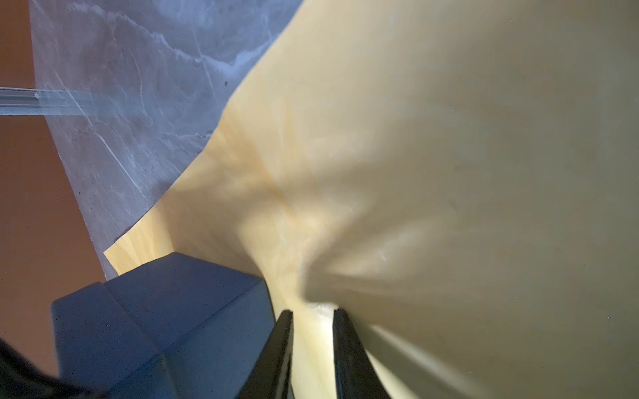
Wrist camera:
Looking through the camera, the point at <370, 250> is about 8.0 centimetres away.
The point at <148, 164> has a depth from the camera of 19.0 centimetres.
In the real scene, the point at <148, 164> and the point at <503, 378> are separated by 24.2 centimetres, point to point.
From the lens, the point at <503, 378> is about 6.4 centimetres away.
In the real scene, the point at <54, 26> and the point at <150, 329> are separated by 39.3 centimetres, point to point.
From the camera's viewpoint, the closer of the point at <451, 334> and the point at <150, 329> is the point at <451, 334>.
